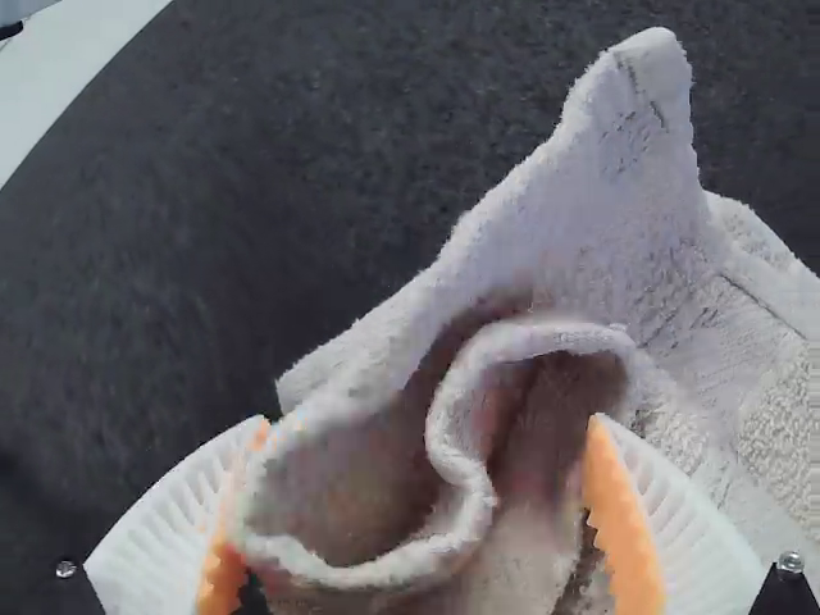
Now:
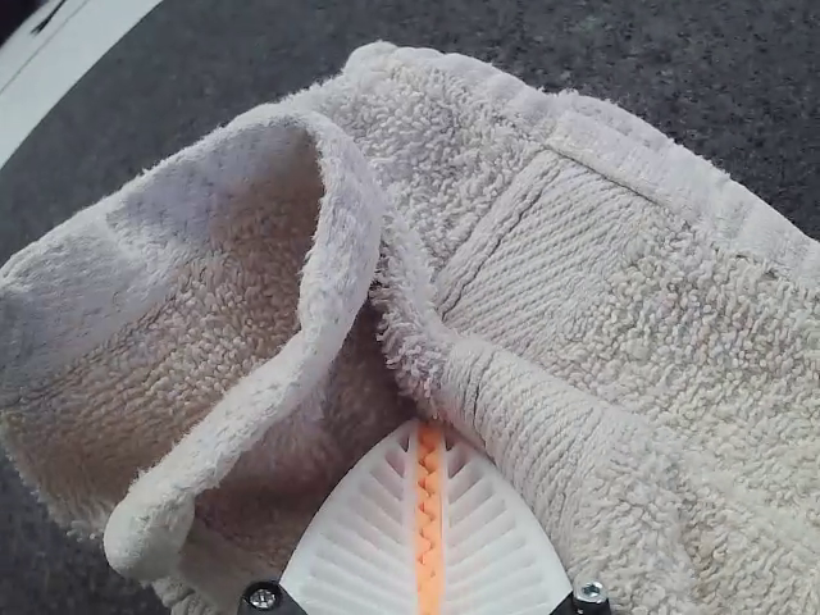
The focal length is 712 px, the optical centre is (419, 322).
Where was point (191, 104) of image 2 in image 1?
[306, 95]
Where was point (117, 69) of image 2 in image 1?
[194, 32]
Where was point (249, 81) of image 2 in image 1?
[374, 81]
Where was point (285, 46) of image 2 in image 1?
[410, 46]
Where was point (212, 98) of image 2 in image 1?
[331, 92]
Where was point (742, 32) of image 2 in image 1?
out of view
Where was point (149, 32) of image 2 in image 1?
out of view
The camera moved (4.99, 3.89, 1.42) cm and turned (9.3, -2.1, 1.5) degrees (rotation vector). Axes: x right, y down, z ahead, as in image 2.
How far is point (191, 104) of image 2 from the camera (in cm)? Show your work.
In image 1: (306, 95)
Lens distortion: too large to triangulate
Estimated depth ≈ 23.4 cm
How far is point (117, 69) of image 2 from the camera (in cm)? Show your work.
In image 1: (194, 32)
Lens distortion: too large to triangulate
Estimated depth ≈ 28.8 cm
